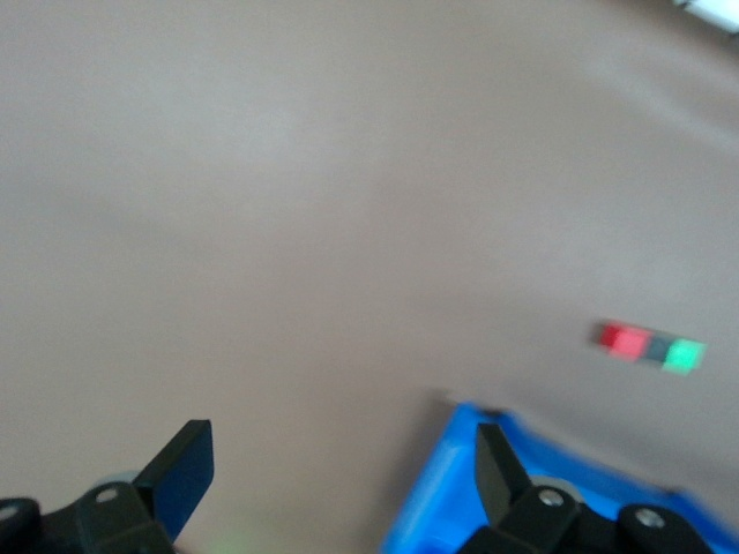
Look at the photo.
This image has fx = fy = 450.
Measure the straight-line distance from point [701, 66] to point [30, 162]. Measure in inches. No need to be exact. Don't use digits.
Thirty-three inches.

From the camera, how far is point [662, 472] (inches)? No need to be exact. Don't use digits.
Twenty-three inches.

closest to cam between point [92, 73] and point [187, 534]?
Point [92, 73].

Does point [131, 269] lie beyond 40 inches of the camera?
Nope.

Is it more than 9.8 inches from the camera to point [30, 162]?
Yep.

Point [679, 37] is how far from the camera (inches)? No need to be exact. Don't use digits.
Twenty inches.

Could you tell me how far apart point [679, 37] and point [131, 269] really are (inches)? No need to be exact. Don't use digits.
Twenty-nine inches.

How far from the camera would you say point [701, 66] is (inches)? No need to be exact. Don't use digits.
Twenty inches.

